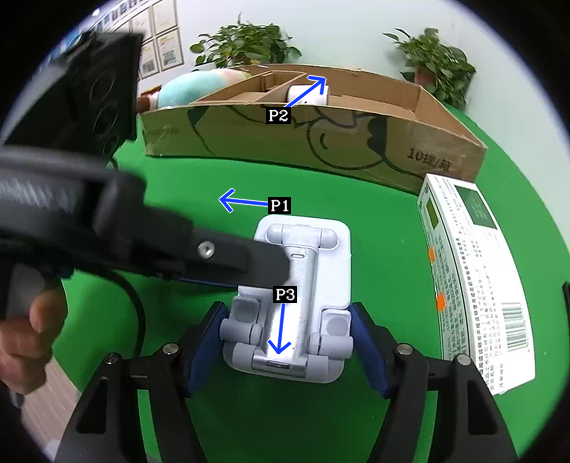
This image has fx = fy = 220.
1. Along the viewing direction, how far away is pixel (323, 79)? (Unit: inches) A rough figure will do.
about 16in
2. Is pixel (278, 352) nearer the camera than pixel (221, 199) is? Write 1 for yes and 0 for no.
1
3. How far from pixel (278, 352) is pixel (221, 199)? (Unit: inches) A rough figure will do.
about 6in
